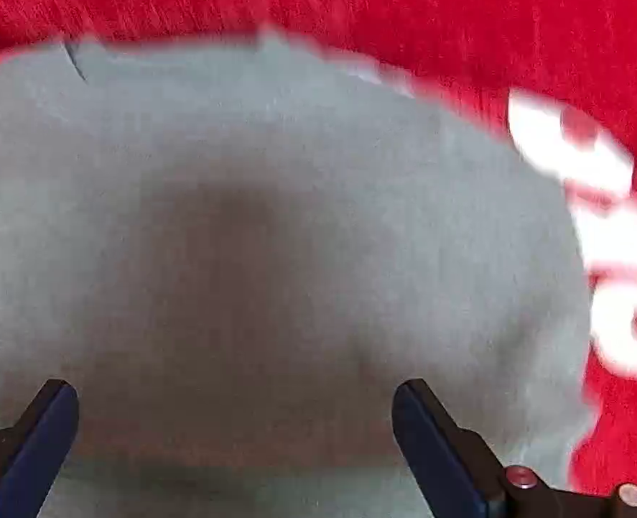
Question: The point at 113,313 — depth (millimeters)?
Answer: about 128 mm

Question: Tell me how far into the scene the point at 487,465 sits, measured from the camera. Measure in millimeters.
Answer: about 79 mm

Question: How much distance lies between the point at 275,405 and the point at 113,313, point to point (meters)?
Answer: about 0.06 m

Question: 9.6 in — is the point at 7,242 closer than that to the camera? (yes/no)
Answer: yes

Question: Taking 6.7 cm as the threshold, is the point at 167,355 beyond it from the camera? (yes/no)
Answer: yes

